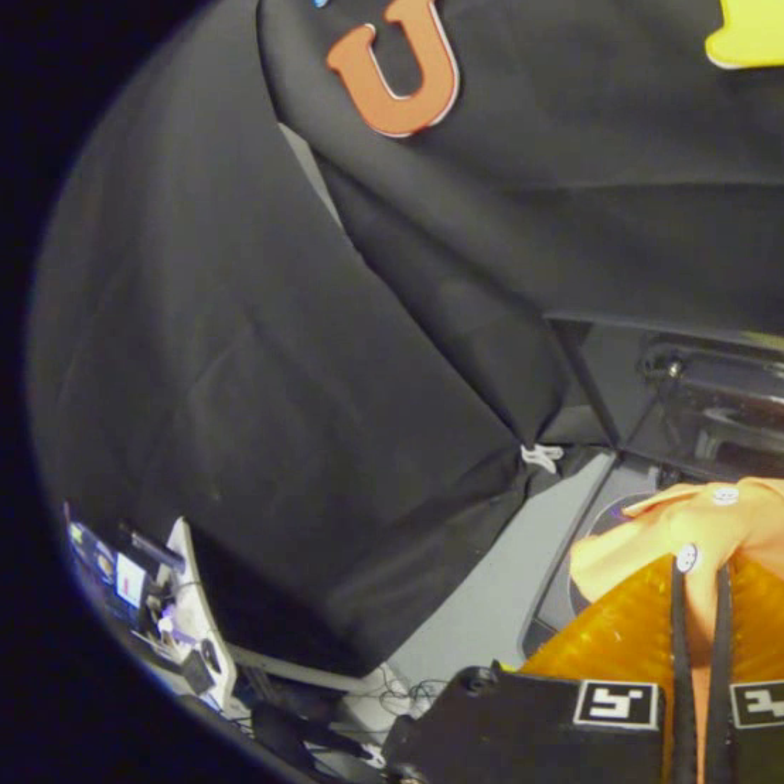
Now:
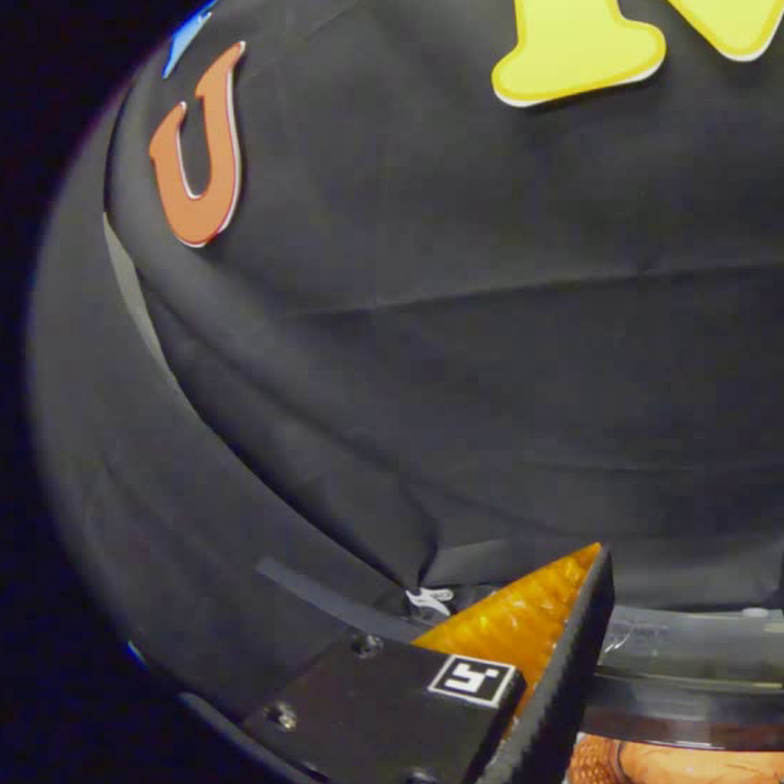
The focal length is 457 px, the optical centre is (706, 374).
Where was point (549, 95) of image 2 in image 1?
[748, 63]
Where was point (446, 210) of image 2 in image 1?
[656, 126]
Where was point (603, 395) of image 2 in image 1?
[753, 273]
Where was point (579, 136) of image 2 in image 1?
[765, 90]
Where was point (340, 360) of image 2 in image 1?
[529, 229]
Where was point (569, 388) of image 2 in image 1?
[727, 264]
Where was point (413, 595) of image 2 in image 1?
[527, 450]
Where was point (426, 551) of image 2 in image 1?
[551, 407]
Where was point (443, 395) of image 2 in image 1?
[620, 262]
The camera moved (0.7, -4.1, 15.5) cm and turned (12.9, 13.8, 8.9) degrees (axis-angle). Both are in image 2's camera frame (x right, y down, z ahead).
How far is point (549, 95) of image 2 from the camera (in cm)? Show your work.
In image 1: (748, 63)
Lens distortion: too large to triangulate
Depth ~ 23.6 cm
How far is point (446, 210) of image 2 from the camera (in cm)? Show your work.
In image 1: (656, 126)
Lens distortion: too large to triangulate
Depth ~ 30.1 cm
